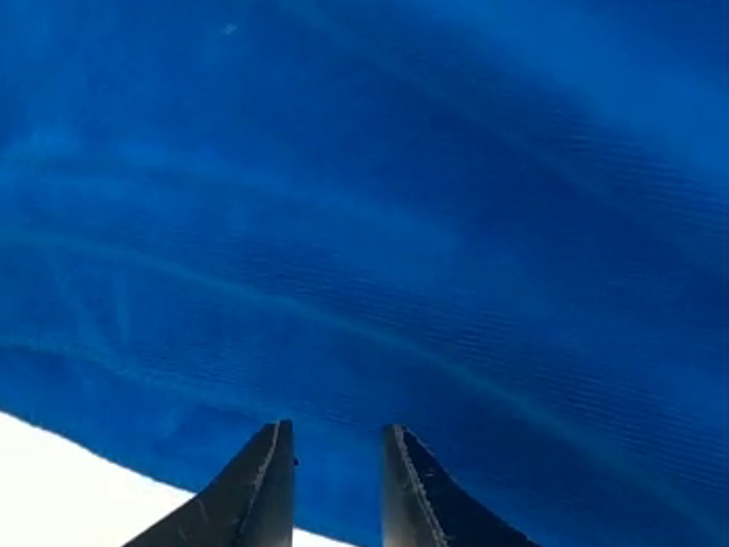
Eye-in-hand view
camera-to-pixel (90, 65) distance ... 7.4in
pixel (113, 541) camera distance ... 8.8in
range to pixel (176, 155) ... 7.3in
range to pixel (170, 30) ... 7.1in
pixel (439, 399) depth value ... 6.9in
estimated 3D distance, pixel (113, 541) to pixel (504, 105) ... 6.2in
